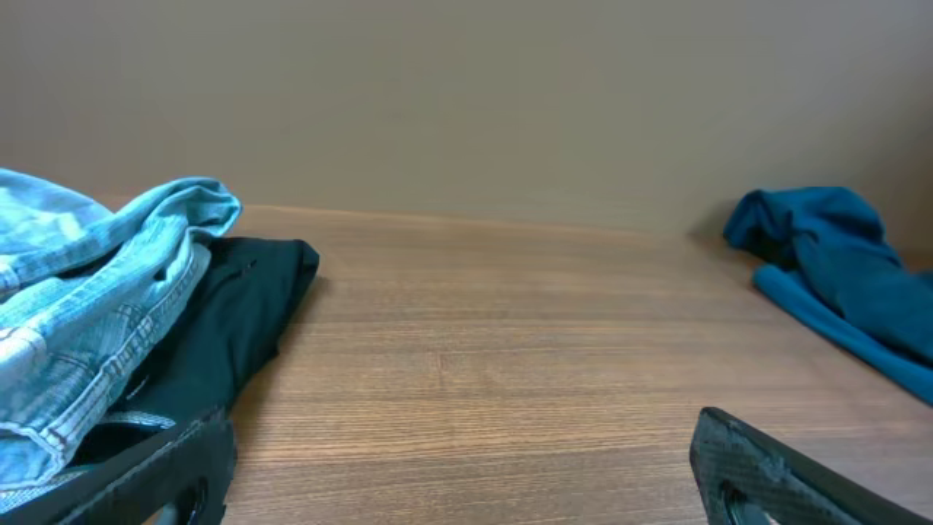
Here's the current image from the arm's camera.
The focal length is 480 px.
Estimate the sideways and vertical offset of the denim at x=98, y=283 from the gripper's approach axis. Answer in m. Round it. Left: 0.20 m, down: 0.05 m
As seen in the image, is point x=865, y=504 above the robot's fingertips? No
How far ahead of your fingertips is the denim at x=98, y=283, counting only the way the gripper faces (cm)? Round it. 16 cm
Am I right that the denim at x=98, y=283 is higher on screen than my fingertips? Yes
